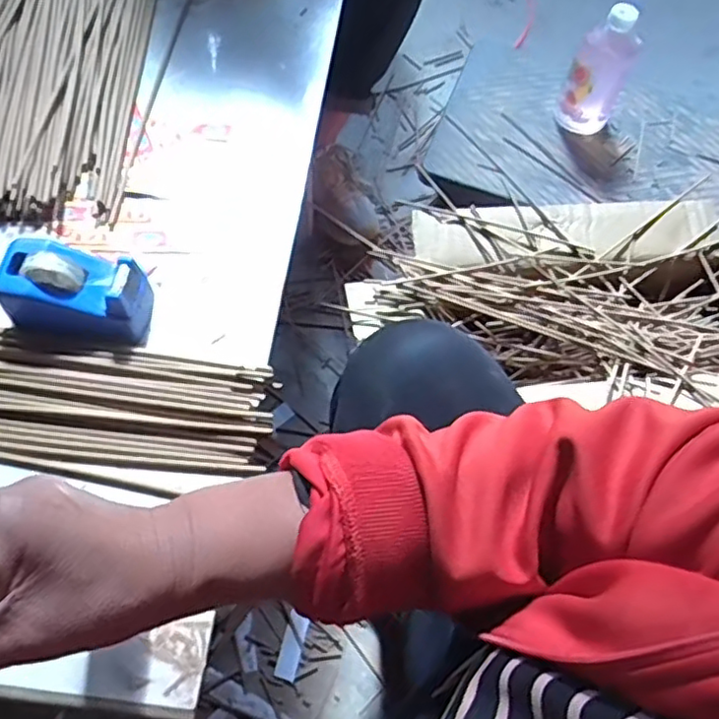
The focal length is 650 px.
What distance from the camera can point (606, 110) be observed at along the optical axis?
1114 millimetres

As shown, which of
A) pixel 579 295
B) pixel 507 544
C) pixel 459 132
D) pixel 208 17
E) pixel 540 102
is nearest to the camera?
pixel 507 544

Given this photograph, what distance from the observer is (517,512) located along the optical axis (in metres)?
0.295

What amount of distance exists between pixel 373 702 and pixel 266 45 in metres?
0.748

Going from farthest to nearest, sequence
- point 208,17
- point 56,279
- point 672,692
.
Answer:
point 208,17
point 56,279
point 672,692

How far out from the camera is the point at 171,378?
0.469 meters

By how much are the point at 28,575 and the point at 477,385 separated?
355 mm

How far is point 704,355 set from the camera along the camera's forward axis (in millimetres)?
772

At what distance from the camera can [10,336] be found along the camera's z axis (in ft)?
1.558

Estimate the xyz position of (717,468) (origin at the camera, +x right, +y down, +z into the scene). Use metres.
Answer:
(0.141, 0.043, 0.258)

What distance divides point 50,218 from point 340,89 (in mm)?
596

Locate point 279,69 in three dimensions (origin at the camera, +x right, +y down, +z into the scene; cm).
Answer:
(-8.2, -29.5, 65.7)

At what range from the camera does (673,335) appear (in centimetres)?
77.9

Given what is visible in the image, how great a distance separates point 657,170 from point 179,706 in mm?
1049

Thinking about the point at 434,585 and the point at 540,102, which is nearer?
the point at 434,585

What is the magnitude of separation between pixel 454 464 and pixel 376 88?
112.6 cm

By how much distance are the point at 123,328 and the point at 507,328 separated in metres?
0.452

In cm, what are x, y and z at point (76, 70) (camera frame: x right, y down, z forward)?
(-26.9, -27.5, 61.1)

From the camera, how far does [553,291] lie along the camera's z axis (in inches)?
30.83

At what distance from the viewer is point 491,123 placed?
1.101 m

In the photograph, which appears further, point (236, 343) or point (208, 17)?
point (208, 17)

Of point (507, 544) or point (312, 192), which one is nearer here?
point (507, 544)

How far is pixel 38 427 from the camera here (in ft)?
1.469
